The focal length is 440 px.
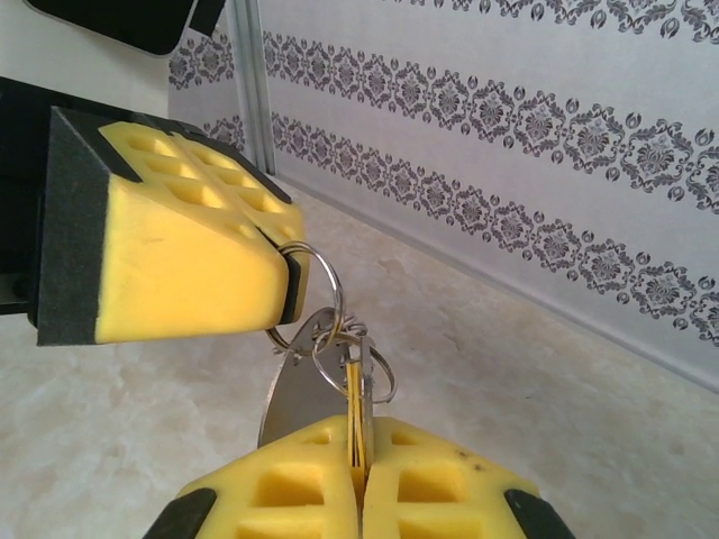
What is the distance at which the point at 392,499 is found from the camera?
0.061 meters

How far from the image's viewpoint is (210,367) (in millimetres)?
470

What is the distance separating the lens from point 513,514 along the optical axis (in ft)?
0.187

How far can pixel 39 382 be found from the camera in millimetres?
452

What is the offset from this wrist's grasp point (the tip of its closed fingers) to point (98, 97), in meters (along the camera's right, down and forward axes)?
(-0.080, -0.089, 0.040)

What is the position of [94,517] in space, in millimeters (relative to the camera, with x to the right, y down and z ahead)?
(-211, 194, 348)

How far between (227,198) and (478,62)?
491 mm

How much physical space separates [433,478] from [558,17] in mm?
491

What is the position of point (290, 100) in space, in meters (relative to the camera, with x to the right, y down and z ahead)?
(-0.119, -0.299, 0.759)

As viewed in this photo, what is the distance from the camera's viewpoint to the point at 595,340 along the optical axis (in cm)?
50.7

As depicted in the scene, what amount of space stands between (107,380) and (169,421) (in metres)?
0.094

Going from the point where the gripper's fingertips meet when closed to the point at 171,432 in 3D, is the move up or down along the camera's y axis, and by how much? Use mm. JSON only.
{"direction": "down", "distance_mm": 112}

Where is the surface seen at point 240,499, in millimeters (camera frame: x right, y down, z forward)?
(-17, 32, 62)

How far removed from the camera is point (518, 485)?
6.5cm

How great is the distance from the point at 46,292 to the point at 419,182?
0.577 metres

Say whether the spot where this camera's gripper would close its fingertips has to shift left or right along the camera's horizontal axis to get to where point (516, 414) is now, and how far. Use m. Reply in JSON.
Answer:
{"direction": "right", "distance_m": 0.151}

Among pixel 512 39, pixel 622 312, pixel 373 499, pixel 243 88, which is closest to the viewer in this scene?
pixel 373 499

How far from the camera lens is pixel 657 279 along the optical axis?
467 mm

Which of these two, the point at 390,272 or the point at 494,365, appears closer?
the point at 494,365

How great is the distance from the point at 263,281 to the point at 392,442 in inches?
1.55

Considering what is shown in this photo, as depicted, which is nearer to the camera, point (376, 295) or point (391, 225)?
point (376, 295)

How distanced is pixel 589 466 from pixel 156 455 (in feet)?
1.261

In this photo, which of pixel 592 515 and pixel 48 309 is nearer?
pixel 48 309

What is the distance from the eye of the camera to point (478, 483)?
6.5 centimetres

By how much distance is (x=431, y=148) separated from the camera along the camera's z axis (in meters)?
0.600

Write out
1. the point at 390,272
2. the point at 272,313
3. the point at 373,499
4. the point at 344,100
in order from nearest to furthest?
1. the point at 373,499
2. the point at 272,313
3. the point at 390,272
4. the point at 344,100

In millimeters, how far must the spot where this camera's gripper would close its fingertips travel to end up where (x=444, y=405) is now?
365
